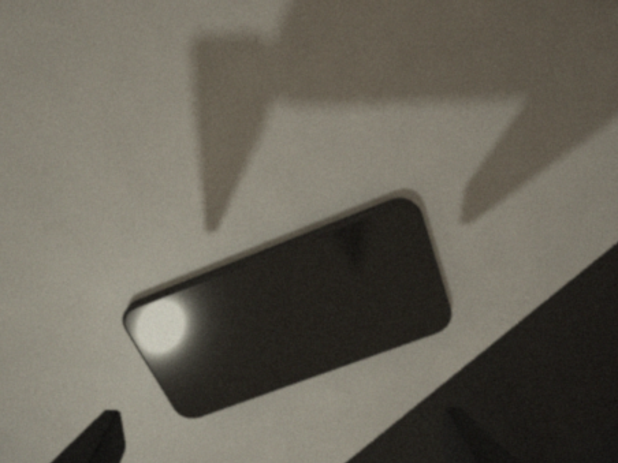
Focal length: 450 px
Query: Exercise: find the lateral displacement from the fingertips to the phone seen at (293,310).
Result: 0.006 m right
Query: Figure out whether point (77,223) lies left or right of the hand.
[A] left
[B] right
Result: A
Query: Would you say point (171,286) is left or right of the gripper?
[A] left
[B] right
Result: A
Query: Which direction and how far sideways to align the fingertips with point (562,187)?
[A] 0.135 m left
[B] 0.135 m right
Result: B
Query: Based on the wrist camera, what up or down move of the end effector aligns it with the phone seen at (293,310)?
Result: 0.004 m up
